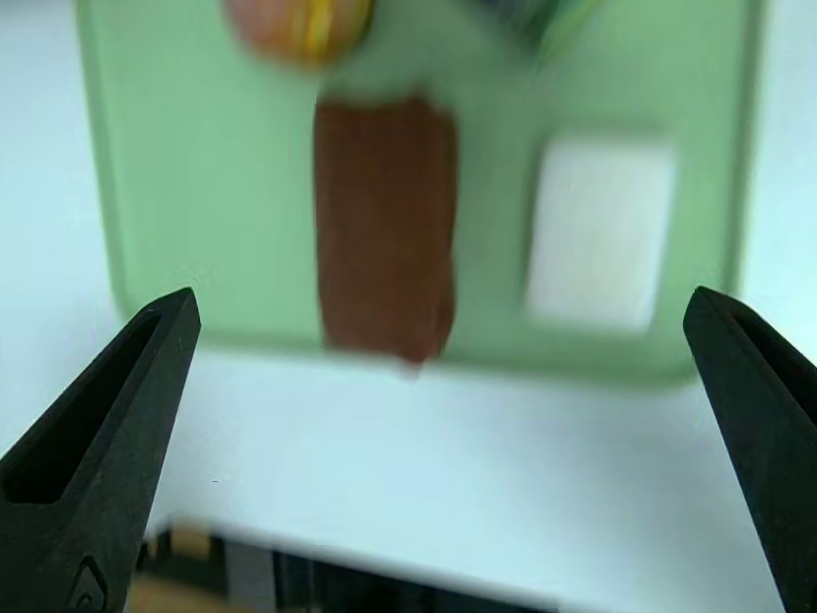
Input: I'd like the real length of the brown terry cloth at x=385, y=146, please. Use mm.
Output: Looks like 119 millimeters.
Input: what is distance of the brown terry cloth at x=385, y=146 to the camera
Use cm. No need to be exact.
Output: The camera is 29 centimeters from the brown terry cloth at x=385, y=146.
